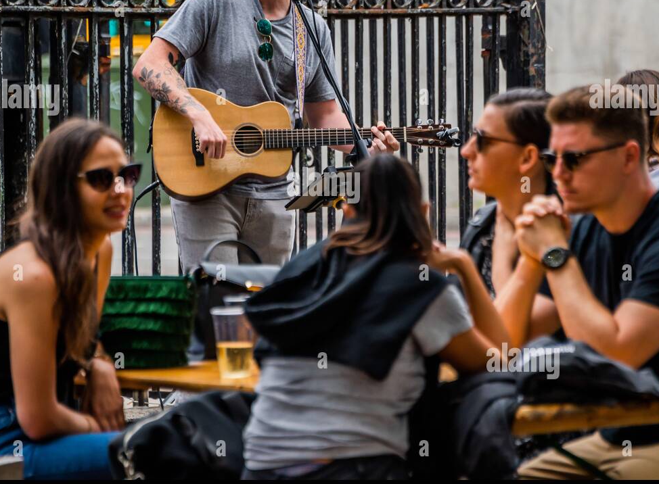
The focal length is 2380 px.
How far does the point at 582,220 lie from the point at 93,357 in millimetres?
1490

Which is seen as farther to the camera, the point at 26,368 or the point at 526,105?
the point at 526,105

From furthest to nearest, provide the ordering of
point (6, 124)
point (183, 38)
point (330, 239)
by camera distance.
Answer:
point (6, 124) > point (183, 38) > point (330, 239)

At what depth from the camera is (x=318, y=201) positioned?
9.41m

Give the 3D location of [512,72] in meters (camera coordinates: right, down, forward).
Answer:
(1.10, -1.02, 14.23)

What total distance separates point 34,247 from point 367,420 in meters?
1.22

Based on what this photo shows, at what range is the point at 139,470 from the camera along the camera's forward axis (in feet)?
19.8

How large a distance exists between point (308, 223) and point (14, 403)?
13.7 meters

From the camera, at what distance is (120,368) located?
697 centimetres

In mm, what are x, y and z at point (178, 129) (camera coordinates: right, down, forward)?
(-670, -501, 10564)

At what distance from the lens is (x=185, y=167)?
10433 mm

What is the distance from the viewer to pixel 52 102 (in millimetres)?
13496

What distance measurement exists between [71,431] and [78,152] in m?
0.78

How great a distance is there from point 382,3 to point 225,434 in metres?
7.62

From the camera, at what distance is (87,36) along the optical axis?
12.9m

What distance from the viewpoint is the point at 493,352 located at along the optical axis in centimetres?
599

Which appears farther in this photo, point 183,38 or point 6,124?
point 6,124

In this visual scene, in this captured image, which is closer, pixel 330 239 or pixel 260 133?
pixel 330 239

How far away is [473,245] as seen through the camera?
25.2ft

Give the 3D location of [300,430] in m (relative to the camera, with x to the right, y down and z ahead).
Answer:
(-0.07, 0.45, 5.73)

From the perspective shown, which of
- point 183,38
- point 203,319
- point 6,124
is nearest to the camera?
point 203,319

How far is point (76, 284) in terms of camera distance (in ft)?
20.8

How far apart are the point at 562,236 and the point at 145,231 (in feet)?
80.7
